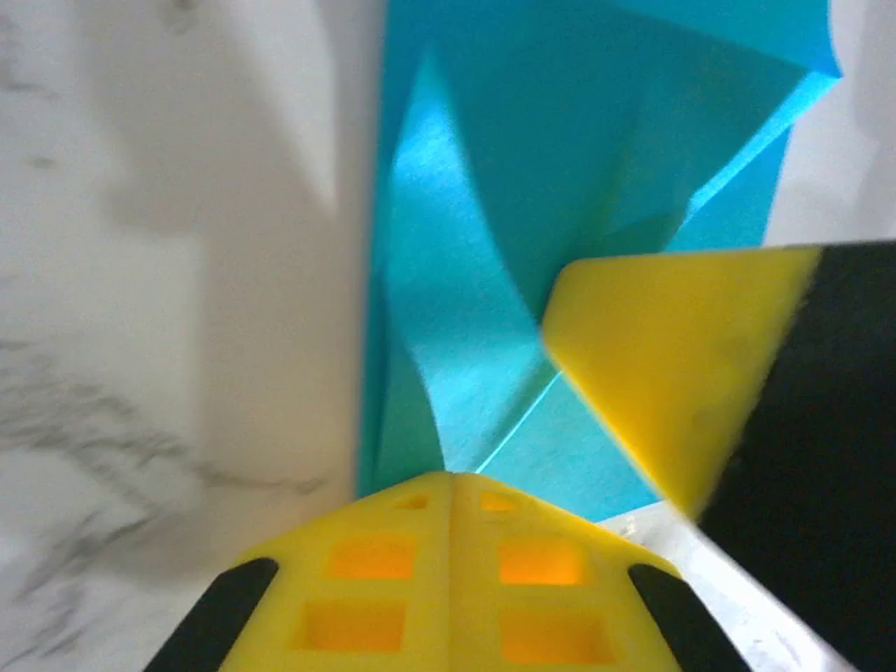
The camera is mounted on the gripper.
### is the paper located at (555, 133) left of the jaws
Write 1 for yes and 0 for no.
0

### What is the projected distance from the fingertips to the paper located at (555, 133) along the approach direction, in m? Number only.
0.018

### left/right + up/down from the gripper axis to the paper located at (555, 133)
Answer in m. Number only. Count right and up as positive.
[0.015, 0.058]

